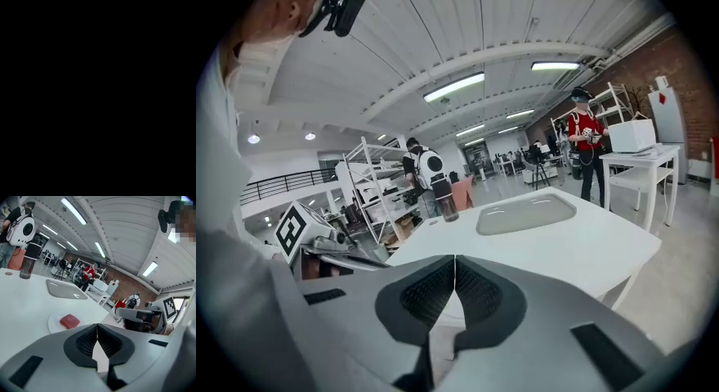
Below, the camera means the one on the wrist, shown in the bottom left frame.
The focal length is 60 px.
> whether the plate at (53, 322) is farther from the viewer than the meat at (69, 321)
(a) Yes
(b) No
(b)
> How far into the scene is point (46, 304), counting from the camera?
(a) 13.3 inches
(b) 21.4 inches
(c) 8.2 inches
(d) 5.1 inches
(c)
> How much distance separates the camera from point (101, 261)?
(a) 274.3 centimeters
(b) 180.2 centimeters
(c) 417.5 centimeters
(c)
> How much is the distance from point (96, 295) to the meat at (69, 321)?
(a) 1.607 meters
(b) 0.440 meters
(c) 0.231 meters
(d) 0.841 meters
(a)
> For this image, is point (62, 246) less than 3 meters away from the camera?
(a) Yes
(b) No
(b)
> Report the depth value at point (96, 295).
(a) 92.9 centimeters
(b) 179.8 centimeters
(b)
